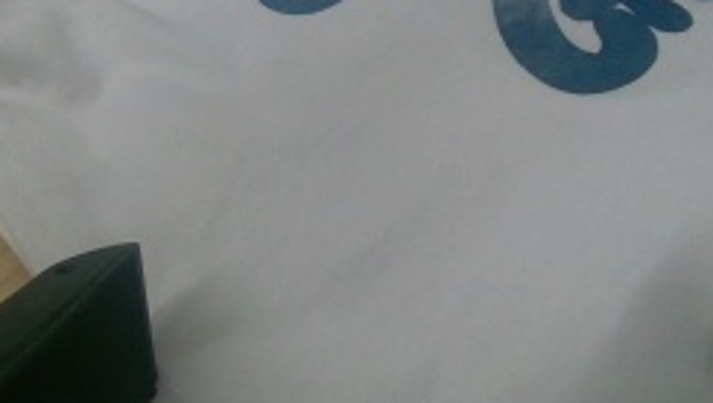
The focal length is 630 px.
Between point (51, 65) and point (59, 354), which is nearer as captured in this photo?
point (59, 354)

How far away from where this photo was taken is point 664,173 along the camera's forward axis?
0.113m

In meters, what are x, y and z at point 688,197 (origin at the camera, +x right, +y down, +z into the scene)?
(0.059, -0.001, 0.110)

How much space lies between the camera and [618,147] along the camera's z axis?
0.380 feet

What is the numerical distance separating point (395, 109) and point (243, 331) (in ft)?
0.176

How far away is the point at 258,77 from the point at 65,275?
0.200 feet

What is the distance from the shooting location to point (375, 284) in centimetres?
9.2

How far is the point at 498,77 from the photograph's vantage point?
0.125 meters

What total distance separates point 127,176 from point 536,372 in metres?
0.069

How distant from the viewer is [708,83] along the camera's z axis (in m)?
0.122

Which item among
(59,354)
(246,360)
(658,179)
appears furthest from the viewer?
(658,179)

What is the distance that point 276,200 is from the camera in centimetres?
10.0

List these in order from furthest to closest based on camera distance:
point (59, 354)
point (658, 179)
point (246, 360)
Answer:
point (658, 179), point (246, 360), point (59, 354)

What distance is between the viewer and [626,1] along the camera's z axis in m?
0.133

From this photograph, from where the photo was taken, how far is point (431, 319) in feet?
0.293

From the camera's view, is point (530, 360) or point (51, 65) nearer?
point (530, 360)

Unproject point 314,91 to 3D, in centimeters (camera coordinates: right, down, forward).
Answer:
(-0.8, -2.1, 12.4)

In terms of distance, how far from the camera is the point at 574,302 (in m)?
0.089

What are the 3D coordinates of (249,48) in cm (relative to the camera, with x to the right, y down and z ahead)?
(-2.1, -3.1, 13.0)

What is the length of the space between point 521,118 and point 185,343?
0.073 m

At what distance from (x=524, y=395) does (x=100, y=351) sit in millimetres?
54

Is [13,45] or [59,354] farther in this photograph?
[13,45]
